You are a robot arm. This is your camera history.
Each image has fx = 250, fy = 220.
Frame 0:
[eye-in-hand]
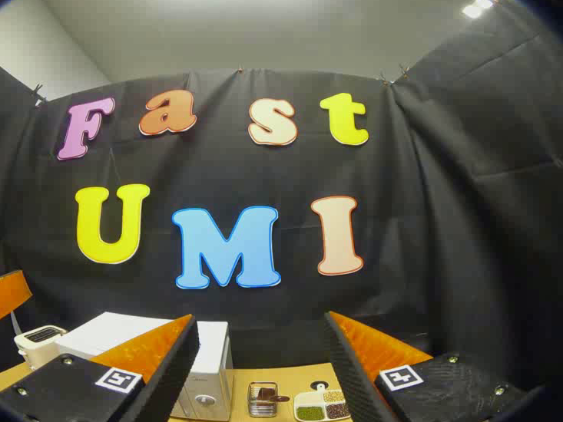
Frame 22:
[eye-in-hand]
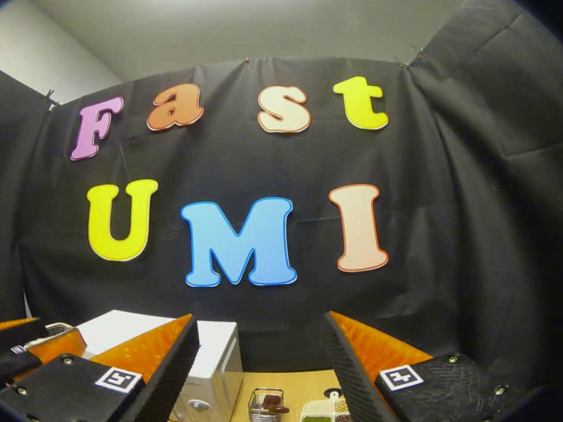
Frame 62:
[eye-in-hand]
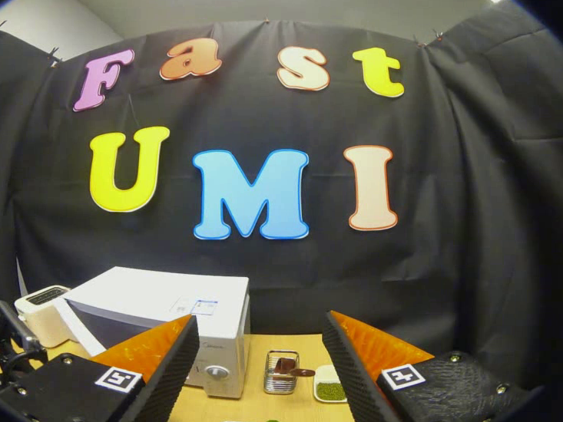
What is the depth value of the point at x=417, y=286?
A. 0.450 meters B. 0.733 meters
B. 0.733 meters

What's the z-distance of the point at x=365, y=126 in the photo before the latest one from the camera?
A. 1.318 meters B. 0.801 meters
B. 0.801 meters

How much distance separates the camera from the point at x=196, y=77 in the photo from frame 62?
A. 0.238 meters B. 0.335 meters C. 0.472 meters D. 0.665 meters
D. 0.665 meters

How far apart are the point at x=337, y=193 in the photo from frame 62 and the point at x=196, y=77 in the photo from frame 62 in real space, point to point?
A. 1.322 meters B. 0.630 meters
B. 0.630 meters

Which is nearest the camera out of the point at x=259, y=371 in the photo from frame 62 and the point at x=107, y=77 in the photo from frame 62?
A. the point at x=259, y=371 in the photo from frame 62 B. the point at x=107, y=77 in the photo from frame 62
A. the point at x=259, y=371 in the photo from frame 62

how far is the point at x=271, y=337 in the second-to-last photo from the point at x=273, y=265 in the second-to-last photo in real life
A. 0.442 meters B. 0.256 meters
B. 0.256 meters

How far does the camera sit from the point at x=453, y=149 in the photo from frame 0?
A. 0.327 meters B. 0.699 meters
B. 0.699 meters

